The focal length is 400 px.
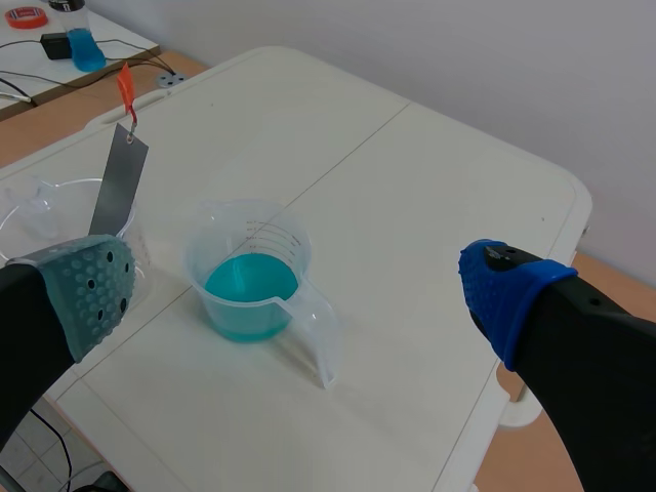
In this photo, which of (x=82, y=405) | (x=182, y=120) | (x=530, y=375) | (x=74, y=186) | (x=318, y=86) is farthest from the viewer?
(x=318, y=86)

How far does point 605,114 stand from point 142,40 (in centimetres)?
107.2

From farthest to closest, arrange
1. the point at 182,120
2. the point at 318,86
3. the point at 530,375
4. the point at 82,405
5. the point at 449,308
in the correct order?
1. the point at 318,86
2. the point at 182,120
3. the point at 449,308
4. the point at 82,405
5. the point at 530,375

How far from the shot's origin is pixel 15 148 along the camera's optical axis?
2.518ft

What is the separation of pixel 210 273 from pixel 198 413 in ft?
0.362

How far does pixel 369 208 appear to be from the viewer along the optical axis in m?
0.448

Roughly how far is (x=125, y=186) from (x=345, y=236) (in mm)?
211

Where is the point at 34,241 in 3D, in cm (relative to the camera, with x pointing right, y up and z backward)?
(-24.0, 0.2, -31.7)

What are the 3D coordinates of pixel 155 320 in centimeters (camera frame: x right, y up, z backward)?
(-15.3, -6.6, -34.2)

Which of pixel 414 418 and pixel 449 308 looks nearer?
pixel 414 418

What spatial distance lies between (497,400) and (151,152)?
1.470ft

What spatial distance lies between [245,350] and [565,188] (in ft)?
1.408

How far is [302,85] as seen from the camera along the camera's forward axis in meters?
0.591

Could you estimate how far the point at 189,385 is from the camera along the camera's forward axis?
0.311 meters

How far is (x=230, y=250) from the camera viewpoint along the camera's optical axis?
1.117 feet

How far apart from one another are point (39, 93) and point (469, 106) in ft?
2.950

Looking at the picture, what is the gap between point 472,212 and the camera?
457mm

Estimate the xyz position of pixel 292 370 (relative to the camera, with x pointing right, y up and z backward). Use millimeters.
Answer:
(-34, -103, -326)

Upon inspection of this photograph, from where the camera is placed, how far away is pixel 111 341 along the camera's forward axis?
1.070 feet

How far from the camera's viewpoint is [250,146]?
497 mm

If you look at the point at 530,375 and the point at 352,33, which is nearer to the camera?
the point at 530,375

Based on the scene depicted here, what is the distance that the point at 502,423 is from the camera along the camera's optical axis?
31.7cm

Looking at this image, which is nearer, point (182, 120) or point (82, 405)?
point (82, 405)
